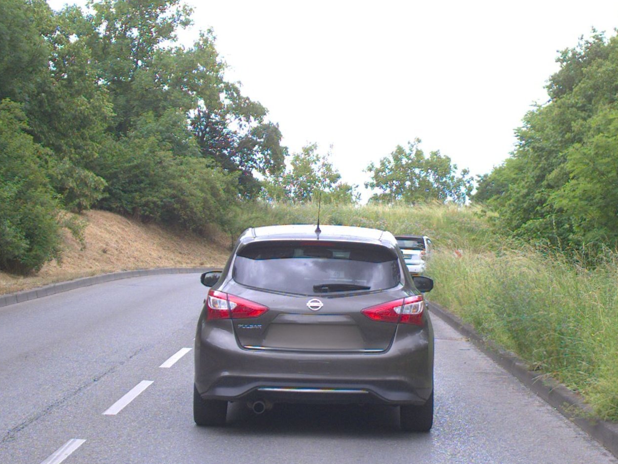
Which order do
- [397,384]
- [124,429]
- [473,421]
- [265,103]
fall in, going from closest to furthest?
[397,384] → [124,429] → [473,421] → [265,103]

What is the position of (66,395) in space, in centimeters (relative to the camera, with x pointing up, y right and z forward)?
(-142, -212, 1483)

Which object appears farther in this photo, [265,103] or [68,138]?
[265,103]

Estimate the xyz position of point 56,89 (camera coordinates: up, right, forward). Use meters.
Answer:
(3.99, -7.13, 48.05)

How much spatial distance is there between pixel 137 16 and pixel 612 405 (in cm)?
5470

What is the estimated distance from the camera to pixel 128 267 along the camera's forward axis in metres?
44.8

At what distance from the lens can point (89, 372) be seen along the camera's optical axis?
55.8ft

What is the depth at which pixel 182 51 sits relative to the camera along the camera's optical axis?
67403mm

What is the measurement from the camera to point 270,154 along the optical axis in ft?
235

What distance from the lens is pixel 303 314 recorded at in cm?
1167

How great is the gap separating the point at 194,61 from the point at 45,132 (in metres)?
18.2

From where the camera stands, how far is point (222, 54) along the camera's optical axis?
6710 centimetres

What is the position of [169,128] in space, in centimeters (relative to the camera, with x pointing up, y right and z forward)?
(378, -515, 6257)

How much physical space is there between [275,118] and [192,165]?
13.2 metres

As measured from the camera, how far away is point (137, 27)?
68.0 meters

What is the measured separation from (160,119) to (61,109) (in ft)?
50.4

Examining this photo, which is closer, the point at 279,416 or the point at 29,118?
the point at 279,416

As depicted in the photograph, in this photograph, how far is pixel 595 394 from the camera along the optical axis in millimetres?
14023

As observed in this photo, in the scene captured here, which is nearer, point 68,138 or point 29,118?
point 29,118

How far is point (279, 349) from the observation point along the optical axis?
464 inches

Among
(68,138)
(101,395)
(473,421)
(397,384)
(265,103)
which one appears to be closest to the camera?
(397,384)

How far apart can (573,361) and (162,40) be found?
53355mm

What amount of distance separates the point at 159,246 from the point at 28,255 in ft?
62.9
